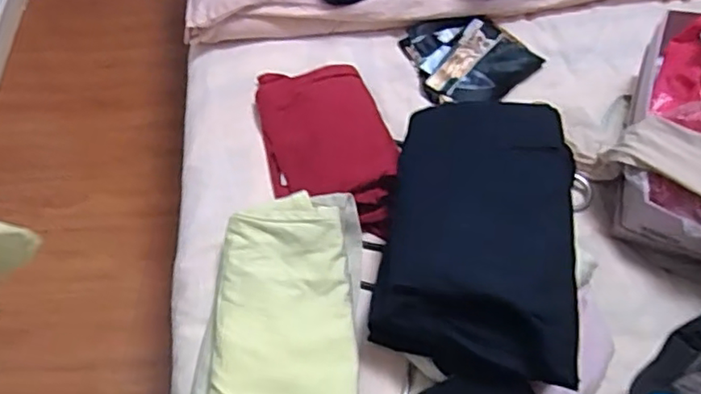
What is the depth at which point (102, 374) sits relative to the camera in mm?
1111

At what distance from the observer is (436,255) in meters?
0.642

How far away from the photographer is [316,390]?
24.04 inches

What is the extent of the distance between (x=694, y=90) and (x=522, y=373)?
0.416 m

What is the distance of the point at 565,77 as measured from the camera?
0.963 metres

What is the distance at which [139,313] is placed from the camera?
1.182 meters

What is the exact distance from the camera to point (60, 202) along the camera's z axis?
1.339 m

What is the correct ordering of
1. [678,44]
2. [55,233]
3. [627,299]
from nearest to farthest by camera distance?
[627,299] < [678,44] < [55,233]

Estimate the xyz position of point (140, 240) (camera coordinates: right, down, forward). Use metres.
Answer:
(-0.445, 0.092, 1.260)

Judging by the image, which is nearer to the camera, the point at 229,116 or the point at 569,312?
the point at 569,312

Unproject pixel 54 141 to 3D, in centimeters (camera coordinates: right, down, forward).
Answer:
(-74.3, -13.8, 146.1)

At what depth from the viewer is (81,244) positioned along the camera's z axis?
127.7 cm

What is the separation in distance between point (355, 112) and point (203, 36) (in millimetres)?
301

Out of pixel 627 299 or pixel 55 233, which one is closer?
pixel 627 299

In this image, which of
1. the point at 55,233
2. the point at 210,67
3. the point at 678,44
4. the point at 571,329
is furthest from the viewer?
the point at 55,233

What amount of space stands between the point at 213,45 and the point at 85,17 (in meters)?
1.097

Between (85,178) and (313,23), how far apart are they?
0.751m

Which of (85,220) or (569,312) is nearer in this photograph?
(569,312)

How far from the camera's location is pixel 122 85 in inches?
62.56

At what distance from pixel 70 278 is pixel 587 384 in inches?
40.05

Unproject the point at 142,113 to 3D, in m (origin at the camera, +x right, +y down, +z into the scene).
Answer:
(-0.527, -0.211, 1.491)

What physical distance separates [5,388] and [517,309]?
937 mm

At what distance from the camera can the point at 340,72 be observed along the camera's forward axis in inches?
34.64
